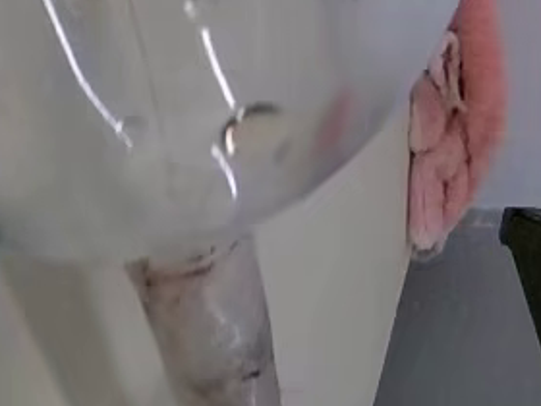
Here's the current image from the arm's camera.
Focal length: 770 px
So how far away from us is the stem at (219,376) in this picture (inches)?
5

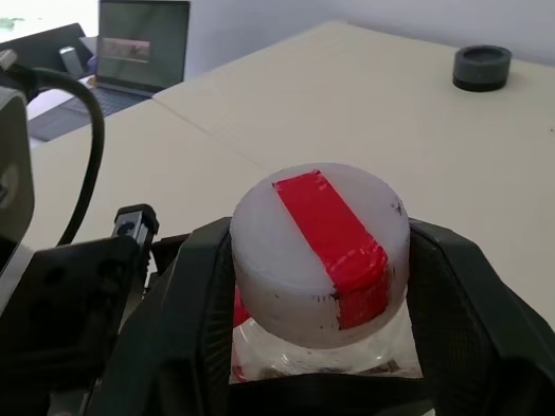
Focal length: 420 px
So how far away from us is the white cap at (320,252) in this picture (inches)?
3

